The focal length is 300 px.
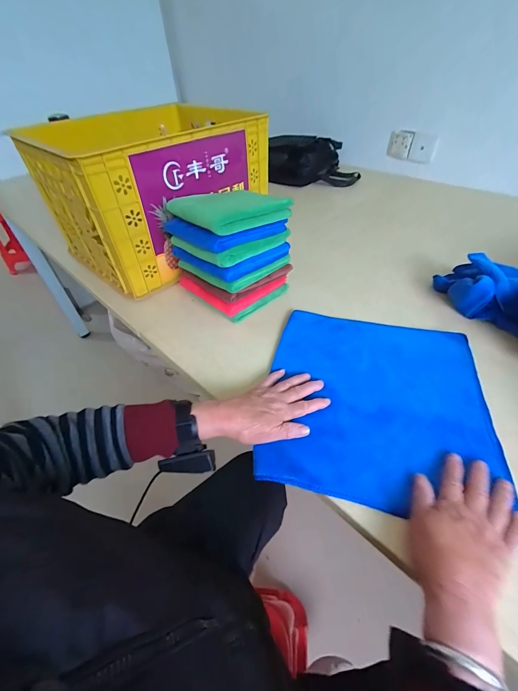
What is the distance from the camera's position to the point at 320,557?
0.93m

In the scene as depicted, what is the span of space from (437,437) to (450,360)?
0.16m

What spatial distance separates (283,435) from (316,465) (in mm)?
57

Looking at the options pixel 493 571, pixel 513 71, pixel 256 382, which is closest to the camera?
pixel 493 571

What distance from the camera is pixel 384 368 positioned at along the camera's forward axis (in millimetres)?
502

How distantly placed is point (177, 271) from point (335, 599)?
1.03 metres

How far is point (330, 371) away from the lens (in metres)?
0.50

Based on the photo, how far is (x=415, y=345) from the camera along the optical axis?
0.53 metres

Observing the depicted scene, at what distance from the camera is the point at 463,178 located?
134.5cm

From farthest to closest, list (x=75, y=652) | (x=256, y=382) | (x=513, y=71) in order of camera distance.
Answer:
(x=513, y=71), (x=256, y=382), (x=75, y=652)

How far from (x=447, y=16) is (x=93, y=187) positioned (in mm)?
1159

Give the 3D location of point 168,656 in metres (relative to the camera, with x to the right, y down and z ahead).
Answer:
(-0.049, 0.170, 0.165)

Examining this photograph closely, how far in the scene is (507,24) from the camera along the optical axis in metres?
0.93

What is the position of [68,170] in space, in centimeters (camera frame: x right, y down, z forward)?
(-33.6, -30.7, 53.0)

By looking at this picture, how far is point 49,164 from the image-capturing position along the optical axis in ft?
2.05

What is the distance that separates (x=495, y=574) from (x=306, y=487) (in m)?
0.19

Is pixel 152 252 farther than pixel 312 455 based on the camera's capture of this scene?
Yes

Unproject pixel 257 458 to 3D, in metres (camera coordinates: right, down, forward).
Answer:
(-0.002, 0.151, 0.403)

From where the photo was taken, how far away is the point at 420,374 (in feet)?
1.60

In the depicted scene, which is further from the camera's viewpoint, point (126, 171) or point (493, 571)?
point (126, 171)

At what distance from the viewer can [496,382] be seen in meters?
0.48

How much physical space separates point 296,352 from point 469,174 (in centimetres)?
140.4

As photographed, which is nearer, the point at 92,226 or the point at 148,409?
the point at 148,409
